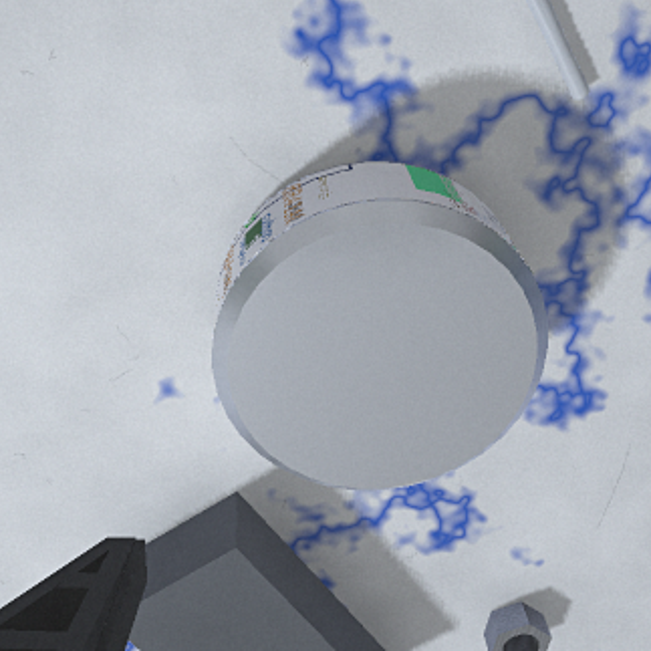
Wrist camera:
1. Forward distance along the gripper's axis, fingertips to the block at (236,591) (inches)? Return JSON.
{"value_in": 4.1}
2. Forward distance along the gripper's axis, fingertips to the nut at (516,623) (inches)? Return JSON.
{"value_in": 5.2}
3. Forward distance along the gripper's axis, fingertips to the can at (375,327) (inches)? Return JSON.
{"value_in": 3.5}
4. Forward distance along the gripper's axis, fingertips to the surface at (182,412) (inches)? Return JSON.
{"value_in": 4.8}
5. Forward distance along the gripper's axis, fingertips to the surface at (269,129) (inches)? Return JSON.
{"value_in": 4.6}
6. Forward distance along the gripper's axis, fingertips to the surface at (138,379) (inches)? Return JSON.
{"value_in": 4.7}
